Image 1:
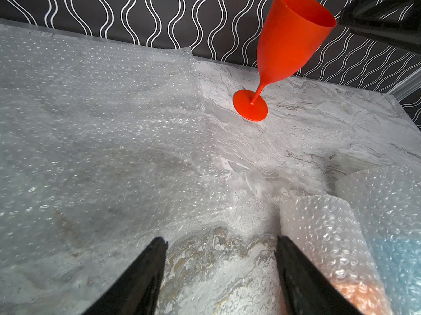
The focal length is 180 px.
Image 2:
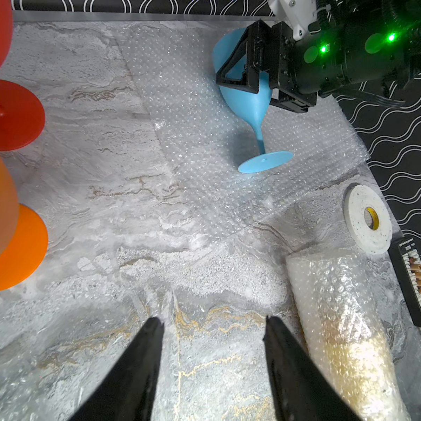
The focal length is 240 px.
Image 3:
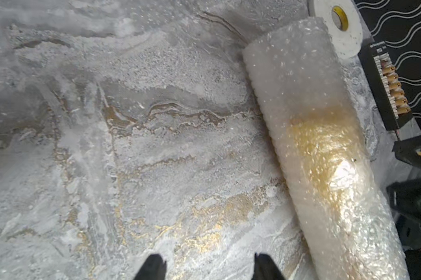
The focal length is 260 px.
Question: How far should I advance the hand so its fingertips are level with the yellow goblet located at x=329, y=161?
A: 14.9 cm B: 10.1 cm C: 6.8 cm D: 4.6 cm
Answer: A

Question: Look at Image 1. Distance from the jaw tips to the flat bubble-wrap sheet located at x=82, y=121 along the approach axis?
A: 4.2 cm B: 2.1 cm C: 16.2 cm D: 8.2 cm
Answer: C

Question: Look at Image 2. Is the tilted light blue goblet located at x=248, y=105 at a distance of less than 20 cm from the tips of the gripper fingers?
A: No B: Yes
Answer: A

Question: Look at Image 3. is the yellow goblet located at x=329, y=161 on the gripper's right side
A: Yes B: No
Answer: A

